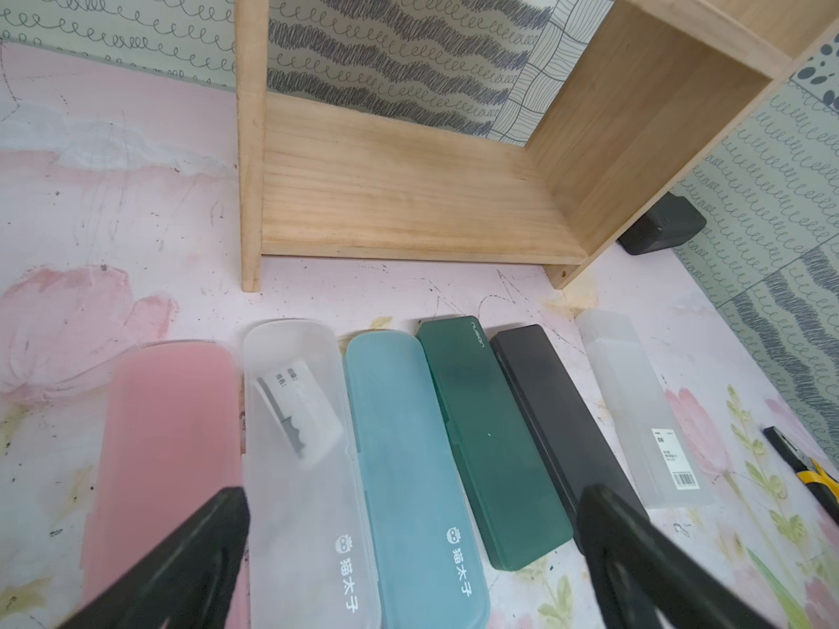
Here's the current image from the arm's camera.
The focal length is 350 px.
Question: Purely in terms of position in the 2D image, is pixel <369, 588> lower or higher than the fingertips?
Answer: lower

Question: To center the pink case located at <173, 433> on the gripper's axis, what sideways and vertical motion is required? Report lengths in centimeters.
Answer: left by 15.6 cm and down by 8.5 cm

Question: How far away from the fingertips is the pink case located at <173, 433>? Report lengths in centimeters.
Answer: roughly 20.7 cm

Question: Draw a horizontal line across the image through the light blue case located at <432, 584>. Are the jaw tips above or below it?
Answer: above

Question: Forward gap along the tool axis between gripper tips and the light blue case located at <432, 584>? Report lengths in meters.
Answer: roughly 0.069 m

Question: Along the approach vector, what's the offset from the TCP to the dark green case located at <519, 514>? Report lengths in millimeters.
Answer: roughly 114 mm

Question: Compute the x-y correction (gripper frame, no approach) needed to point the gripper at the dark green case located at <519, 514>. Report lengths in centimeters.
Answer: right by 8.3 cm and down by 17.1 cm

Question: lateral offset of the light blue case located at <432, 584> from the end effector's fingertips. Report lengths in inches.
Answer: right by 0.5 in

